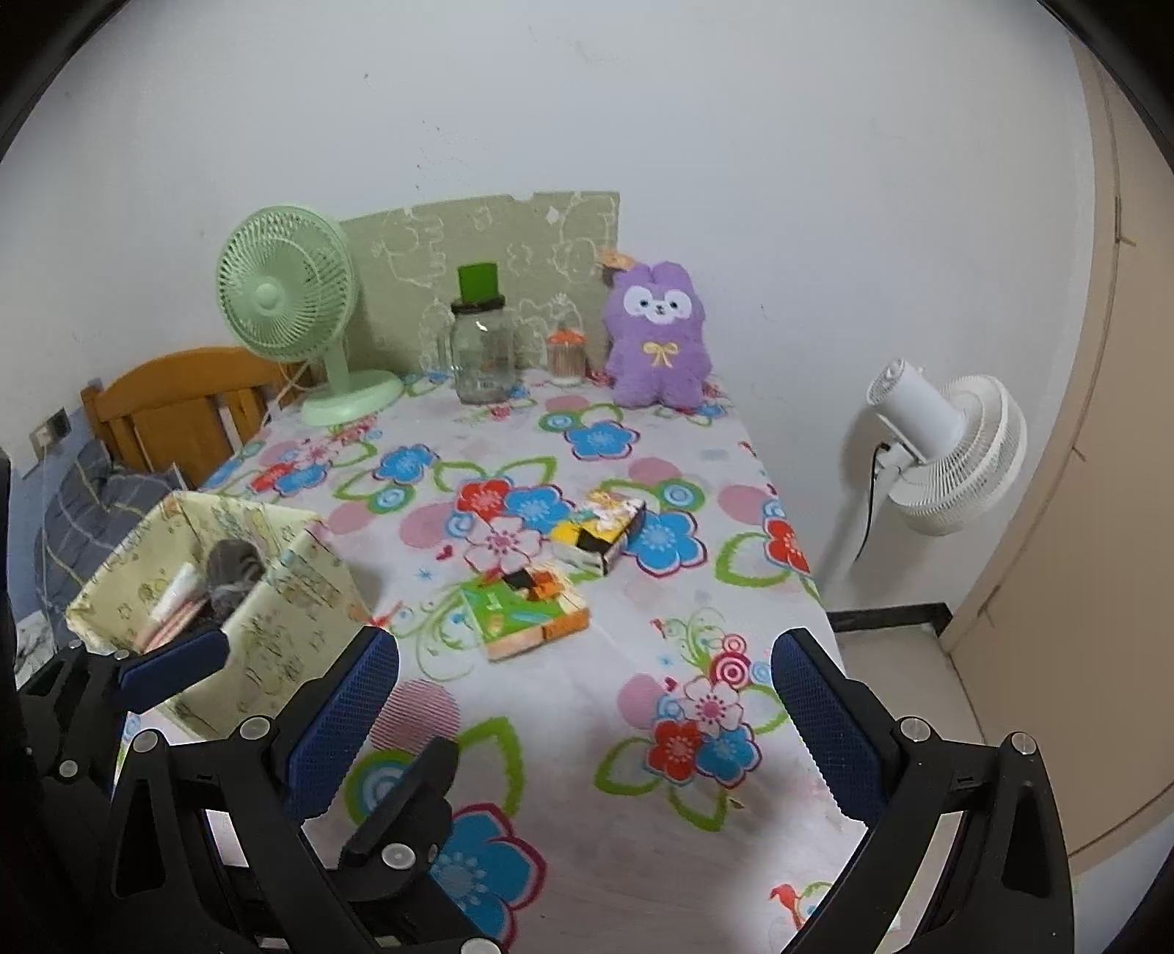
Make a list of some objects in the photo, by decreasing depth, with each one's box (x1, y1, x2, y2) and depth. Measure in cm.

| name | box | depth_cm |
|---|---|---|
| small glass jar | [547, 327, 586, 386] | 59.1 |
| glass jar | [448, 299, 517, 404] | 54.6 |
| purple plush toy | [603, 262, 712, 410] | 54.4 |
| green desk fan | [216, 205, 404, 426] | 40.5 |
| small yellow box | [550, 489, 646, 575] | 34.0 |
| green snack box | [461, 566, 589, 661] | 27.6 |
| dark gray cloth | [205, 538, 266, 625] | 24.4 |

